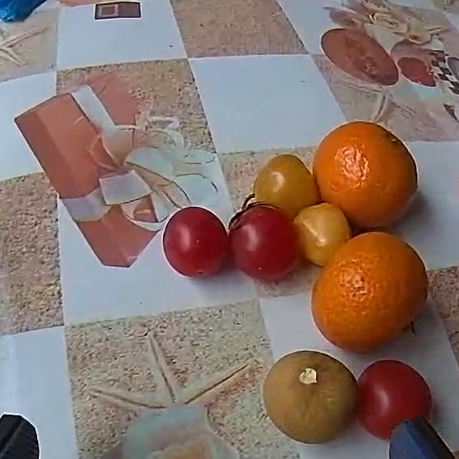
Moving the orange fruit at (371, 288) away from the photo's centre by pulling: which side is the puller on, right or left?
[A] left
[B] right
B
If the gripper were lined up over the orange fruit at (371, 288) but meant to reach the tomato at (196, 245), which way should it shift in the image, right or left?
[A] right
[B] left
B
